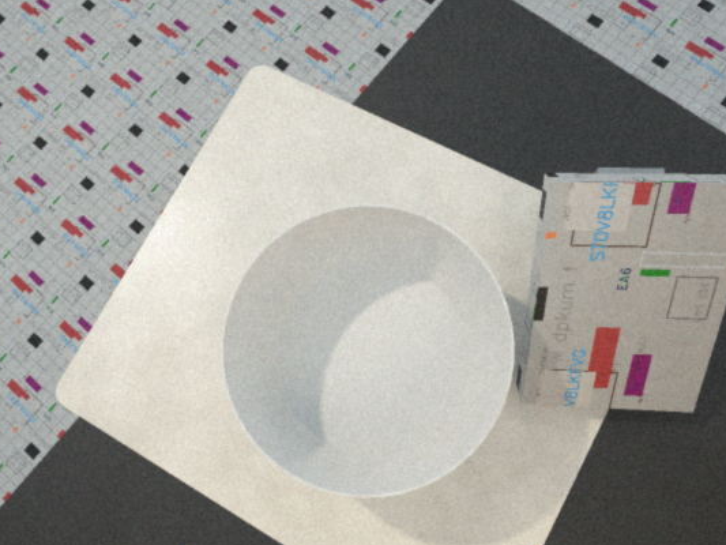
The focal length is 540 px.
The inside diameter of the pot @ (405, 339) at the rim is 21.7 centimetres.
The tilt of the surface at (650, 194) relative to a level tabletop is 36 deg.
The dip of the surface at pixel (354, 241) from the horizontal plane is 74 deg.
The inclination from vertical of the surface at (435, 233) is 2 deg.
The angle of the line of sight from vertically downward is 14 deg.
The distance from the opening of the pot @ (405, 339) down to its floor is 9.9 centimetres.
